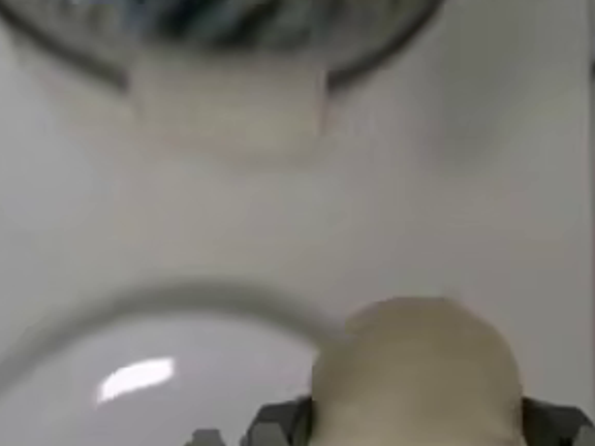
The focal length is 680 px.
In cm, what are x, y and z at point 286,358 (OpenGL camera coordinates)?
(-0.7, -9.7, -48.4)

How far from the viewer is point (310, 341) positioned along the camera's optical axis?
1.616 feet

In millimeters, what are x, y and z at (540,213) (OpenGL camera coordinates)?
(202, 8, -541)

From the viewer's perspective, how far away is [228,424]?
0.470m

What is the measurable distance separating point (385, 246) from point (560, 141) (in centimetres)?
18.4

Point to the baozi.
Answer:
(414,389)

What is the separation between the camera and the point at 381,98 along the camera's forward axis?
538 mm

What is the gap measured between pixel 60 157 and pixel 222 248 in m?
0.125

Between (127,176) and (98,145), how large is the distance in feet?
0.095

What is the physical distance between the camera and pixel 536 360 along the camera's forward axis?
0.517 m

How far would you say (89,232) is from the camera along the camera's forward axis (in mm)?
485

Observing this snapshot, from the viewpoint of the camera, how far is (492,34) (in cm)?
56.4

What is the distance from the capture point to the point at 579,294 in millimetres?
532

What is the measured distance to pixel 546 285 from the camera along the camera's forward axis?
53.0 cm

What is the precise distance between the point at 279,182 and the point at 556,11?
294mm
